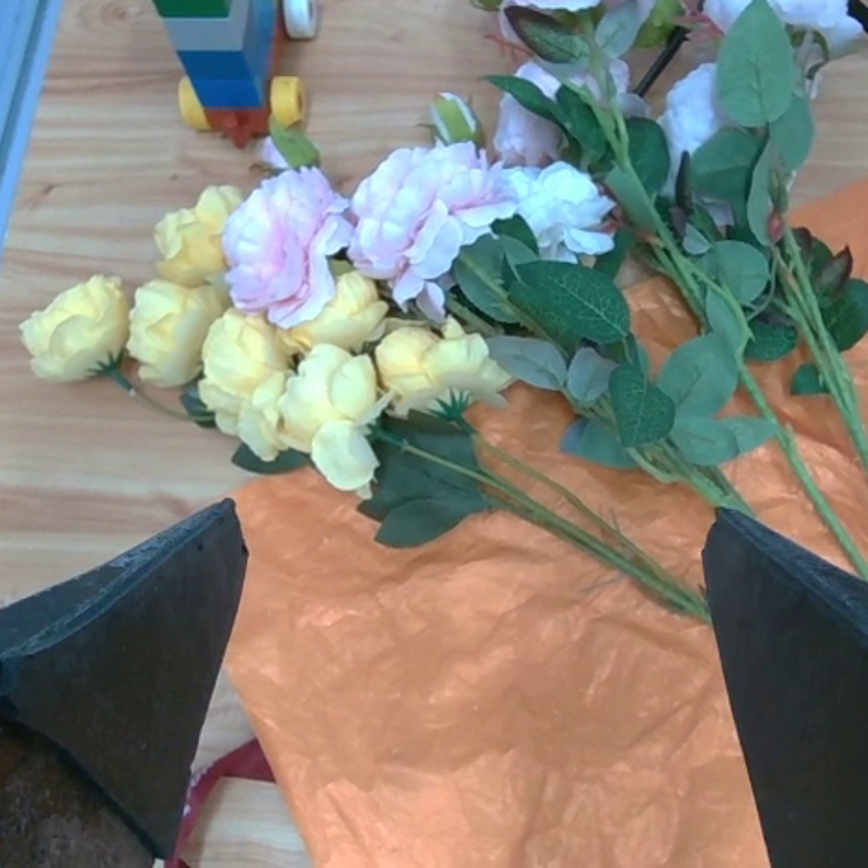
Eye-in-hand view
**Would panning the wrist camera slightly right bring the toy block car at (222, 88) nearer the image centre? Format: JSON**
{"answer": "no"}

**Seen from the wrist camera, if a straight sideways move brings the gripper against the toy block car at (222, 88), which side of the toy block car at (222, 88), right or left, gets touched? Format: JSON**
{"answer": "right"}

